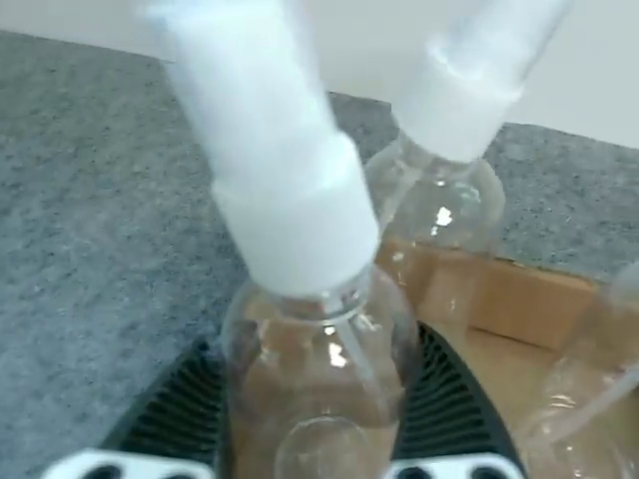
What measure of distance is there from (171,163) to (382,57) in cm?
14.5

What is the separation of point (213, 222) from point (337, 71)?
0.138m

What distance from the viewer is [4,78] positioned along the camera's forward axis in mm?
344

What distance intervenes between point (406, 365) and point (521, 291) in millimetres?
81

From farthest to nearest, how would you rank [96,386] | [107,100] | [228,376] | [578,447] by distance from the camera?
[107,100] → [96,386] → [578,447] → [228,376]

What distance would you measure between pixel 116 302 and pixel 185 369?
13.0 centimetres

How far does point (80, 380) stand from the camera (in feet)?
0.594

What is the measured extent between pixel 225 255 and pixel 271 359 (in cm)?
13.1

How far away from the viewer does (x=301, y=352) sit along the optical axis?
0.094 metres

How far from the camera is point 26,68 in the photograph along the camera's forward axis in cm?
35.2

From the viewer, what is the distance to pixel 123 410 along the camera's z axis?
0.172 metres

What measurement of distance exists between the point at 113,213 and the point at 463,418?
0.217 metres

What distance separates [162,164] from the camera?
0.268 meters

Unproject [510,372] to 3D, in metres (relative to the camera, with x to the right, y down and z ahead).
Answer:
(0.069, 0.051, 0.173)

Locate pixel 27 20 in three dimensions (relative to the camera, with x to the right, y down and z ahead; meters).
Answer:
(-0.262, -0.190, 0.386)

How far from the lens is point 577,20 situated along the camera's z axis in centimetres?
22.8

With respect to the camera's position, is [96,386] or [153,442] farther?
[96,386]

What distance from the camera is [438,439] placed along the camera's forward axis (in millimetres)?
83

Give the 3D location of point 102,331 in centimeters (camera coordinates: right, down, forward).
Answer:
(-9.9, 4.0, 19.6)

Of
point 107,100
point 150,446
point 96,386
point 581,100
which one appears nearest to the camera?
point 150,446

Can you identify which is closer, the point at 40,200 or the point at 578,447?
the point at 578,447

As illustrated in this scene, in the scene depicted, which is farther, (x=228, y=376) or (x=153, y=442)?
(x=228, y=376)

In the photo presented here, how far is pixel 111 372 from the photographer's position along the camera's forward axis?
18.3cm
